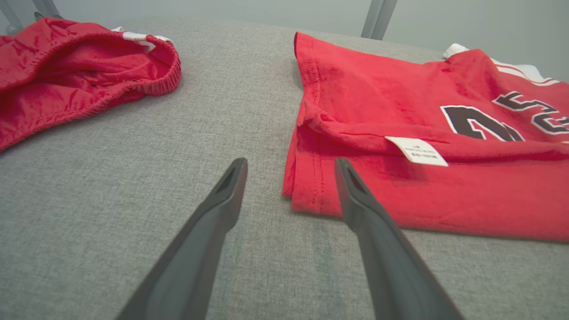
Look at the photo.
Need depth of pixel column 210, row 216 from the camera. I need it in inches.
2.8 inches
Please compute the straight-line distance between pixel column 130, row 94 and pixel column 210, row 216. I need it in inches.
6.4 inches
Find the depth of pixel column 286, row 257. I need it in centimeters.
11.9 centimeters
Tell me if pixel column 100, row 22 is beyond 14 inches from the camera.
Yes
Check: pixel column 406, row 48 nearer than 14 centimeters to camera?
No
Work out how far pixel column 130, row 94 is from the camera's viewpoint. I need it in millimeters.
177 millimeters
